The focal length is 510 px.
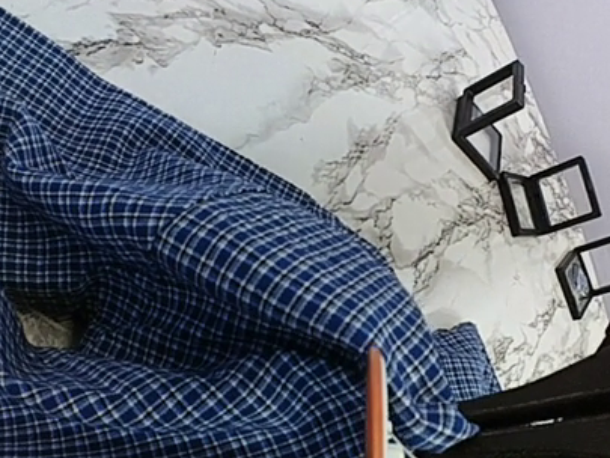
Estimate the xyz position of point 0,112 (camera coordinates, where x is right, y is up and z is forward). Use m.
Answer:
(-0.120, 0.046, 0.173)

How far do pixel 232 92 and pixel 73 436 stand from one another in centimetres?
22.3

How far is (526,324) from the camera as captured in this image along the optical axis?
458mm

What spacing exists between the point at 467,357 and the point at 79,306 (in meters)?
0.238

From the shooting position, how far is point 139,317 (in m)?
0.179

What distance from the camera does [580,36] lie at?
0.636 m

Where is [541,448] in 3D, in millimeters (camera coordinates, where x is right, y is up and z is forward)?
(62, -58, 115)

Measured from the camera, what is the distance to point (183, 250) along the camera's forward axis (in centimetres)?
14.4

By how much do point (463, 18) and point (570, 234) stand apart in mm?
313

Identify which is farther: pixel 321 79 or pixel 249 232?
pixel 321 79

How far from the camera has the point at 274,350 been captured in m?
0.154

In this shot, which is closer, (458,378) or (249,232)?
(249,232)

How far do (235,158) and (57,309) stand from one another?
123mm

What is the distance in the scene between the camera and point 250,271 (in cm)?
13.6

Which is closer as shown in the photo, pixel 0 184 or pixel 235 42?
pixel 0 184

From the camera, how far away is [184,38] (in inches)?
11.65

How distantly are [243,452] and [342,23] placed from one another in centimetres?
35.9

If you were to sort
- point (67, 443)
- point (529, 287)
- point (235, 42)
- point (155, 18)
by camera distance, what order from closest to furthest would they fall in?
point (67, 443), point (155, 18), point (235, 42), point (529, 287)

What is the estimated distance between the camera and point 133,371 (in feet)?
0.472

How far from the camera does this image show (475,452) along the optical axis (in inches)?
4.84

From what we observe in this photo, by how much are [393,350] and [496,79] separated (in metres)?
0.413

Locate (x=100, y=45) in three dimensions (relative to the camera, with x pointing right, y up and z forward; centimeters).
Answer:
(-11.6, 10.2, 25.7)

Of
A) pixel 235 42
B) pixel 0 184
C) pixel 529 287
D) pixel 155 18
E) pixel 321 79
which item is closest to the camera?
pixel 0 184
